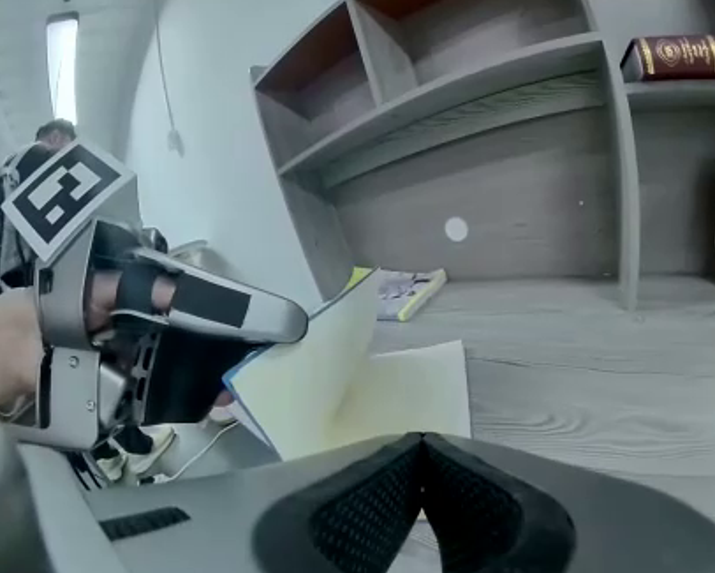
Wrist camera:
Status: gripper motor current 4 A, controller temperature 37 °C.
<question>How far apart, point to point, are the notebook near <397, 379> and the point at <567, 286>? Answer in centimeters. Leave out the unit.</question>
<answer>31.6</answer>
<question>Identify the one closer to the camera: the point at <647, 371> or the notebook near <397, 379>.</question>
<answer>point at <647, 371></answer>
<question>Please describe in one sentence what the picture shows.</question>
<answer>A hand-worn gripper device bearing a square black-and-white marker holds the cover or pages of an open book on a grey wooden desk with shelves, while another gripper is visible at the bottom edge and a person stands in the background.</answer>
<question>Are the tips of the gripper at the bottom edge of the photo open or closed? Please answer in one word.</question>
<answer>Closed</answer>
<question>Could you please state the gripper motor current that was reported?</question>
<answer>4 A</answer>
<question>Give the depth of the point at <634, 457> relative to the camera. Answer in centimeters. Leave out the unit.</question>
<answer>9.7</answer>
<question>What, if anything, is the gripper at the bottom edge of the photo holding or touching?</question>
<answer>The gripper at the bottom edge does not appear to be holding anything.</answer>
